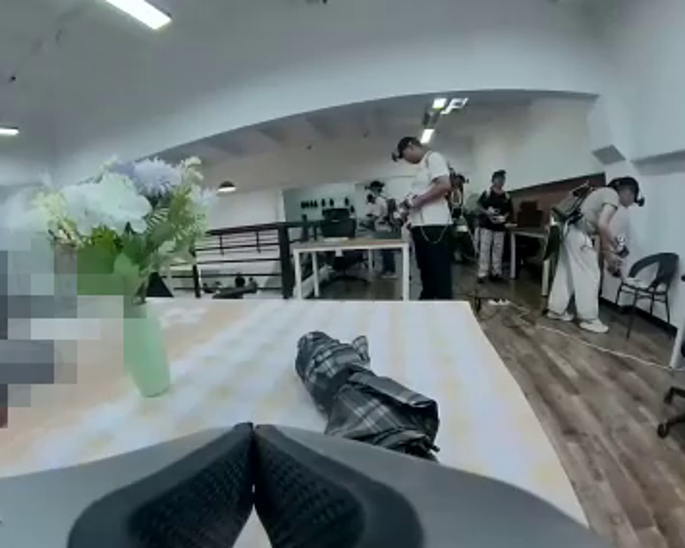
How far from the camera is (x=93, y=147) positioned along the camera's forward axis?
3.302 m

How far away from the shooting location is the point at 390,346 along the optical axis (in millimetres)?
510

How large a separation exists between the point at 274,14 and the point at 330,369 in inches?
158.23

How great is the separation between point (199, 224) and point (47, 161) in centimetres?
613.8

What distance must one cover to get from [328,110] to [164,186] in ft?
11.054

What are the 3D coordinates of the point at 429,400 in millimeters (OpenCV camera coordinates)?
(76, 103, 239)

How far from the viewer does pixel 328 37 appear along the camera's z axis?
9.305 ft

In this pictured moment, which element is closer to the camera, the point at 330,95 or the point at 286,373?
the point at 286,373

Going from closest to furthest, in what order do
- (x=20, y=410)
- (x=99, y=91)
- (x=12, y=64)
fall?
(x=20, y=410), (x=12, y=64), (x=99, y=91)

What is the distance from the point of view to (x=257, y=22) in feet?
9.059

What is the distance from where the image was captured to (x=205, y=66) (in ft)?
9.646

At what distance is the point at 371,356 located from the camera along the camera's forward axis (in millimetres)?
473

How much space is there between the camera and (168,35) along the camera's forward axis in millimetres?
2702

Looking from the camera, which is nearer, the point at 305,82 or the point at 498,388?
the point at 498,388

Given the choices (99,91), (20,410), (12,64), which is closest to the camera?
(20,410)

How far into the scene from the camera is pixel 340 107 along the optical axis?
309.3cm

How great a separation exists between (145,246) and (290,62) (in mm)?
3601

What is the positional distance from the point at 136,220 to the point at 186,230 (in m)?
0.094

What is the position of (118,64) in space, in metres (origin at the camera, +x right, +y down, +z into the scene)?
(-2.899, -3.077, 2.780)

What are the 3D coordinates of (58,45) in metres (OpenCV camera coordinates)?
(-3.320, -3.093, 1.994)

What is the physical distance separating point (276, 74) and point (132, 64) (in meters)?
2.149

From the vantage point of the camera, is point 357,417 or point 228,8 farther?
point 228,8

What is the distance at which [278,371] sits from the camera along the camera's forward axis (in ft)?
1.377
